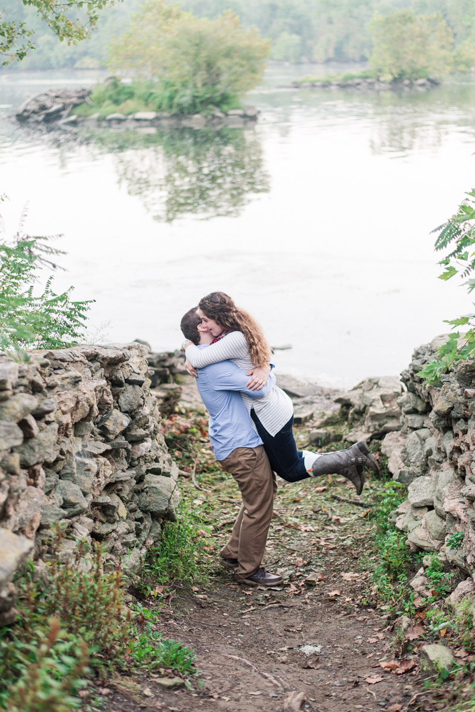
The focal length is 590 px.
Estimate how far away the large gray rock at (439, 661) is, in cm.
288.9
